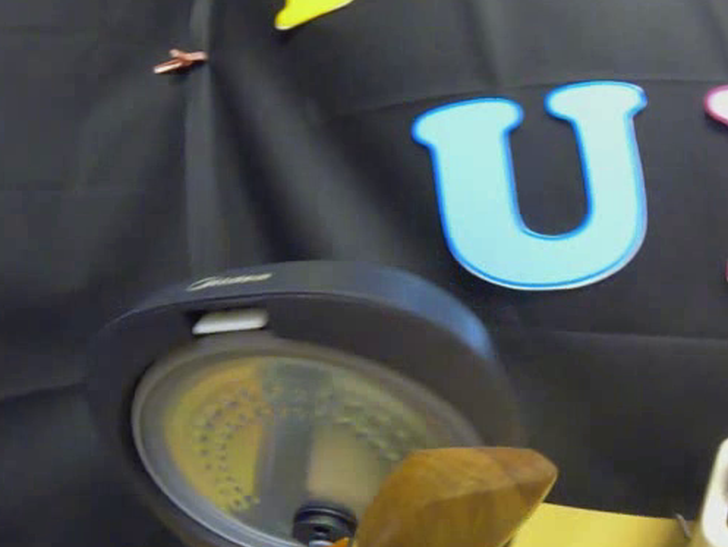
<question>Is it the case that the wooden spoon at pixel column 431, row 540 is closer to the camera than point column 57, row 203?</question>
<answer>Yep.</answer>
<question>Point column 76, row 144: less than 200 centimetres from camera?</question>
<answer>Yep.</answer>
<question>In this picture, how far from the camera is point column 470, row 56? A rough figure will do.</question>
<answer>60 centimetres or so.</answer>
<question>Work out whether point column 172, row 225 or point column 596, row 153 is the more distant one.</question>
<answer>Point column 172, row 225 is deeper.</answer>
